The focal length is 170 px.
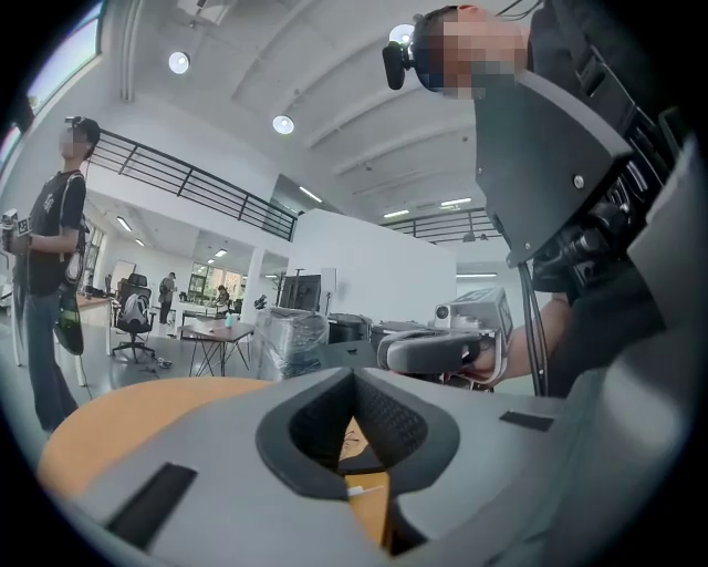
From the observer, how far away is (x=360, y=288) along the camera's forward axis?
3546mm

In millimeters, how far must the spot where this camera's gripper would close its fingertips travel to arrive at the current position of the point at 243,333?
2460

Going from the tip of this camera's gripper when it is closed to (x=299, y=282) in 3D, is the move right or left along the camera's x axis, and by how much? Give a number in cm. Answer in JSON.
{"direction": "left", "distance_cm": 135.7}

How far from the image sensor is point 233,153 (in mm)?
3885

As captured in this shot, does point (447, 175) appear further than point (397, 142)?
Yes

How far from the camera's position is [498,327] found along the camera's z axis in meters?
0.162

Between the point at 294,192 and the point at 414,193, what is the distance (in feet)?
18.770

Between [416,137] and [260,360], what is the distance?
23.318 ft

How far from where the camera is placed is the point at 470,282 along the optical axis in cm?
488.6

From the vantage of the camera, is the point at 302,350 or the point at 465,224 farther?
the point at 465,224

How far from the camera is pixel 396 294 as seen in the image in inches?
119.56

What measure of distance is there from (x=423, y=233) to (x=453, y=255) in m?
2.937

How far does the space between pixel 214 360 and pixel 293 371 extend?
2926mm

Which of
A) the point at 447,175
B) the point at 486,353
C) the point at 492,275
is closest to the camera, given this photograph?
the point at 486,353

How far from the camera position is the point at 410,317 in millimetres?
2768

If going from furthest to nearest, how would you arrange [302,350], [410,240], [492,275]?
1. [492,275]
2. [410,240]
3. [302,350]

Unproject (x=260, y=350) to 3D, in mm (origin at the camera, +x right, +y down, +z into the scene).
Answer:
(-1031, 785, 1644)

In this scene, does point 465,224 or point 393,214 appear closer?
point 465,224

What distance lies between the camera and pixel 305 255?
5.001 metres

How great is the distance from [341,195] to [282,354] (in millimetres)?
7818

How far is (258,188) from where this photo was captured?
188.16 inches

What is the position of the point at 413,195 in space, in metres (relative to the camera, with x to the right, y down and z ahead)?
(2.994, -4.227, 7.521)

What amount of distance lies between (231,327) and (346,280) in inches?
97.35

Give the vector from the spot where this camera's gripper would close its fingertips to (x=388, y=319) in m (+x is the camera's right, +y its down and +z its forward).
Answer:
(0.656, 0.674, 2.896)

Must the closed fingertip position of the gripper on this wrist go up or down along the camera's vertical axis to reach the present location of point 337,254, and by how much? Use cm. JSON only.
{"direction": "up", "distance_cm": 71.8}

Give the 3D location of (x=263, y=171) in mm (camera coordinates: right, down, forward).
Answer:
(-3111, -3818, 4810)

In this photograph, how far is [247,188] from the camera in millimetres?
4472
